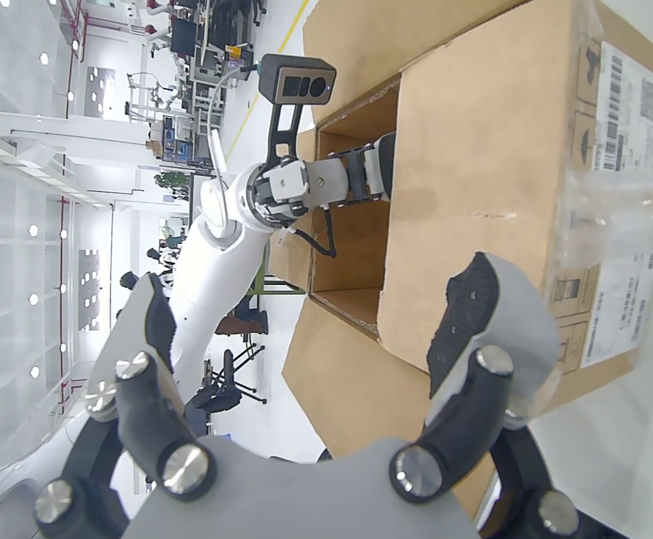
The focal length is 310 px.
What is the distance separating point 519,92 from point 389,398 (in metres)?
0.227

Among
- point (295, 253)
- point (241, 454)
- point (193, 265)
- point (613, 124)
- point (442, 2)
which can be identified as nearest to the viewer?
point (241, 454)

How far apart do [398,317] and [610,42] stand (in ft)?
0.691

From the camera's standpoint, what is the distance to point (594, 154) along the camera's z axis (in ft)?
0.503

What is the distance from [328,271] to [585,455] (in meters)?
0.335

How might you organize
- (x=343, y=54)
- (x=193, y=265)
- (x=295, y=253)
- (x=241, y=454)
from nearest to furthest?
(x=241, y=454) → (x=343, y=54) → (x=193, y=265) → (x=295, y=253)

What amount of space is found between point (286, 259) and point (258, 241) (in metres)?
0.125

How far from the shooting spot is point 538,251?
0.157 metres

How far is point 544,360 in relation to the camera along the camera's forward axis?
3.05 inches

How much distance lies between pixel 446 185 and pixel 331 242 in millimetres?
187

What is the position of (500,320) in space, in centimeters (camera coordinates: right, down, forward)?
(4.5, 1.3, 8.0)

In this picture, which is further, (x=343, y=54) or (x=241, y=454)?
(x=343, y=54)

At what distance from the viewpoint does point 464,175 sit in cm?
19.1

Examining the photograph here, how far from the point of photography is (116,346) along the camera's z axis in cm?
8.4

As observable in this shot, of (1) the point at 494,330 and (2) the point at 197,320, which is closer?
(1) the point at 494,330

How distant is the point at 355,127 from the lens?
368 millimetres

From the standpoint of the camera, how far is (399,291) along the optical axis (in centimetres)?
24.6

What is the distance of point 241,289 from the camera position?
400 mm

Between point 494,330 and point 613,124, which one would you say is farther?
point 613,124

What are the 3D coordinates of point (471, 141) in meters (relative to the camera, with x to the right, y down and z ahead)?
(0.089, -0.079, 0.186)

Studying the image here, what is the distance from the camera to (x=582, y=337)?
17.5 centimetres

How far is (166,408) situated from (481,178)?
193 mm

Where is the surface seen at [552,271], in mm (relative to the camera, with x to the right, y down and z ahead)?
(115, 1, 155)
